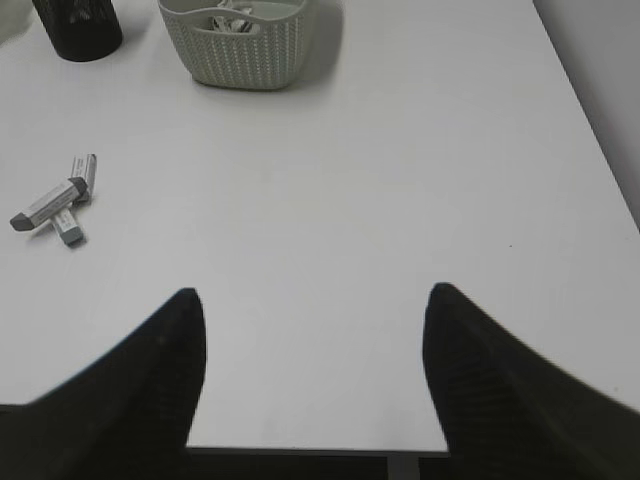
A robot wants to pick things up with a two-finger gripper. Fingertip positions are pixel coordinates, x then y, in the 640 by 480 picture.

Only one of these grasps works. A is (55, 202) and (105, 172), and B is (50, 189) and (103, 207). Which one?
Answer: B

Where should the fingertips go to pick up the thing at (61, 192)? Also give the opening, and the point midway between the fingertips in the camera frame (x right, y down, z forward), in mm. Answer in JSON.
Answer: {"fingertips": [[55, 183], [106, 190]], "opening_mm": 48, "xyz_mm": [-213, -31, 436]}

